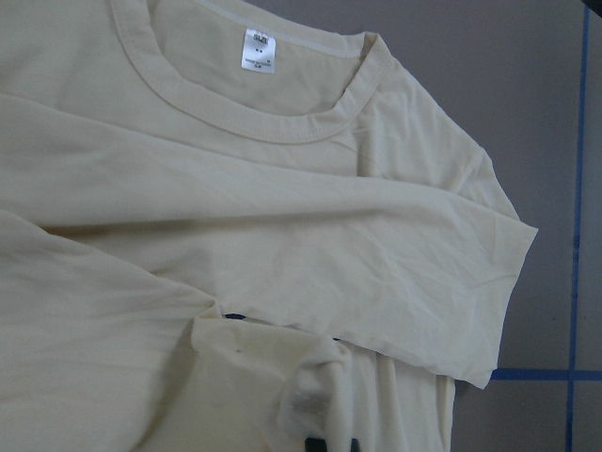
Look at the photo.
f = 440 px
* **nearer item, pixel (247, 113) vs pixel (465, 19):** Pixel (247, 113).
* **pixel (234, 168)–pixel (107, 395) distance:** 5.3 inches.
* **larger camera distance pixel (451, 27) or pixel (124, 413):** Pixel (451, 27).
* **camera range to pixel (547, 430):** 15.5 inches.
* **pixel (107, 395) range from camera:** 8.2 inches.
* **3D distance between pixel (451, 27) and pixel (547, 430):** 14.3 inches.
